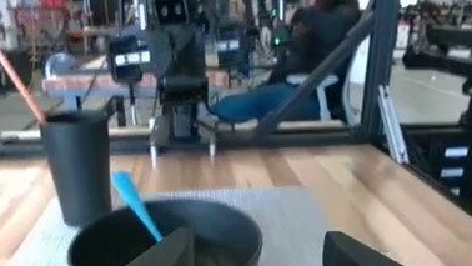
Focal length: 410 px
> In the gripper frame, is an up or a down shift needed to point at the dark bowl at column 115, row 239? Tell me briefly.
You'd move down.
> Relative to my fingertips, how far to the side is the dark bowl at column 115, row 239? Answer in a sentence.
The horizontal offset in the image from the tool tip to the dark bowl is 113 millimeters left.
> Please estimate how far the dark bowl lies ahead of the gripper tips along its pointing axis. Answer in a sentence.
Counting only the direction the gripper points, the dark bowl is ahead of the jaw tips by 225 millimeters.
